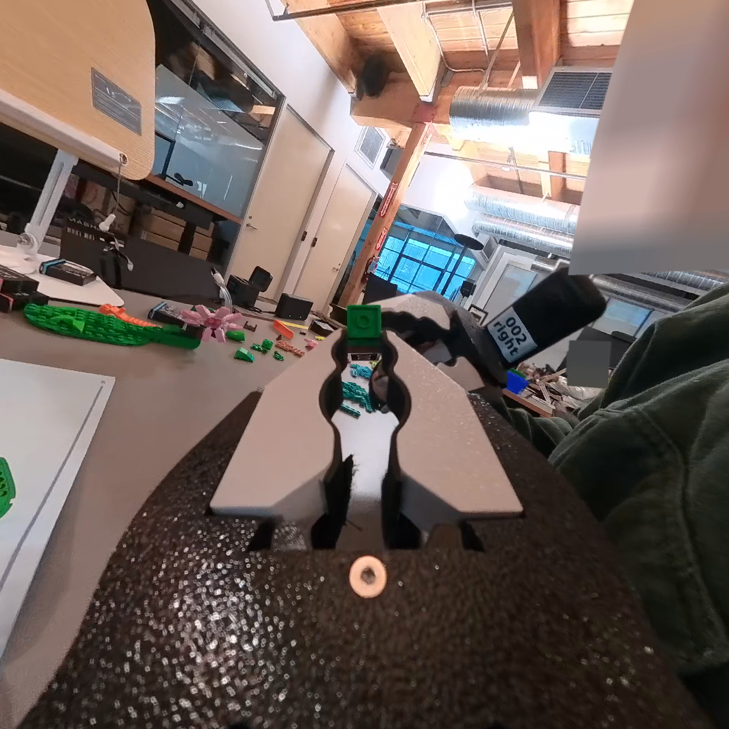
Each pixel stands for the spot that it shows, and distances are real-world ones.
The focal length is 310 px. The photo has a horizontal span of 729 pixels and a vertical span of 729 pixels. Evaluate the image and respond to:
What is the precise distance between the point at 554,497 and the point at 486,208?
19.231 feet

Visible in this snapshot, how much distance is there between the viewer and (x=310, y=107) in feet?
12.846

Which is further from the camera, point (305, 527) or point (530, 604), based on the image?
point (305, 527)

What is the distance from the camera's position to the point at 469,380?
0.682ft

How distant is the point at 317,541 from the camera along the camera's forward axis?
18.9 centimetres

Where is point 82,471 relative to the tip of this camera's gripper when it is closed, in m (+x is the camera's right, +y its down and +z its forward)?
(-0.153, 0.073, 0.014)

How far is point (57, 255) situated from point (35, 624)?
552 mm

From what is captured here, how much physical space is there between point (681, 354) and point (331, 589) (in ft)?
0.933

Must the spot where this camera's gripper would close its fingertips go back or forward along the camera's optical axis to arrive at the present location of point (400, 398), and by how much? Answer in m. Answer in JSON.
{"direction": "back", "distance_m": 0.053}

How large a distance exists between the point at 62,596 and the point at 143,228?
4.277 metres

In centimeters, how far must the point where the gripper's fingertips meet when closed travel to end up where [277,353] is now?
35.6

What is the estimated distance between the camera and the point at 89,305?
353mm

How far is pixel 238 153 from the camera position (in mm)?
3635

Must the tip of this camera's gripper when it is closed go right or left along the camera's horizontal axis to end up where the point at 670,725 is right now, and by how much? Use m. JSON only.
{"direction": "right", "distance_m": 0.039}

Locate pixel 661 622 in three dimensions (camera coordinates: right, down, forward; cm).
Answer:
(12.2, 10.6, 12.6)

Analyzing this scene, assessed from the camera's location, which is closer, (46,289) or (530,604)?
(530,604)

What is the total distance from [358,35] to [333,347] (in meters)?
5.262

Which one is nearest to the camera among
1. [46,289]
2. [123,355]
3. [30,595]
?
[30,595]

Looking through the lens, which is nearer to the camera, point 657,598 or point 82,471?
point 657,598

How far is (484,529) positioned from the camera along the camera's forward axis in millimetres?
60

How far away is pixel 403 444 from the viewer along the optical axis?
78 mm

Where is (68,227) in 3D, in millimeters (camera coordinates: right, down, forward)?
(-449, -208, 464)

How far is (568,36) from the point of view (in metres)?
2.612

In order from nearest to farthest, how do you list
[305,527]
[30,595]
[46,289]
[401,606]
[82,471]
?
[401,606], [305,527], [30,595], [82,471], [46,289]

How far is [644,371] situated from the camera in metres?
0.234

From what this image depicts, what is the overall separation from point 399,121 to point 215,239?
110.12 inches

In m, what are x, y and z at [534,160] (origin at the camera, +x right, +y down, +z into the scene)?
(2.325, -2.787, 4.185)
